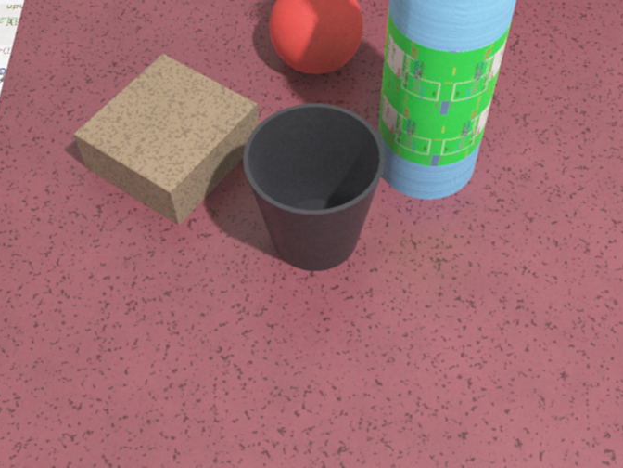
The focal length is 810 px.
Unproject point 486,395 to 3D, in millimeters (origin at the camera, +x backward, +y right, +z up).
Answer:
(-523, 113, -104)

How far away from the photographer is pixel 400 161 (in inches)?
23.00

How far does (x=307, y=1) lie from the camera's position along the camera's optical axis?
62.8 centimetres

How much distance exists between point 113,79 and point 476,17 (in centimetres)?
34.0

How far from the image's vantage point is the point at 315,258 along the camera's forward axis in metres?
0.555

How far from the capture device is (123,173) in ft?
1.935

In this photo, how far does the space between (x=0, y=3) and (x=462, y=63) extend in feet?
1.504

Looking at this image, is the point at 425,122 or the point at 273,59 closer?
the point at 425,122

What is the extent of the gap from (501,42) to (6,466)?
40.1 centimetres

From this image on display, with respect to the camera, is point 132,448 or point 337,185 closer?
point 132,448

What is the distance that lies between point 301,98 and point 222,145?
0.103 m

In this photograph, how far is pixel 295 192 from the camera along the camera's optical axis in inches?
23.42

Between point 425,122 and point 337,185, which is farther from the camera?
point 337,185

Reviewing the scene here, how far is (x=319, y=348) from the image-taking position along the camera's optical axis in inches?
21.35

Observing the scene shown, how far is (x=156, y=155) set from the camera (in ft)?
1.907

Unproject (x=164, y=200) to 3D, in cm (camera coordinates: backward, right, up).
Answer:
(-58.0, -10.5, 2.4)

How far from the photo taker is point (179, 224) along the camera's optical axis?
59.8 centimetres
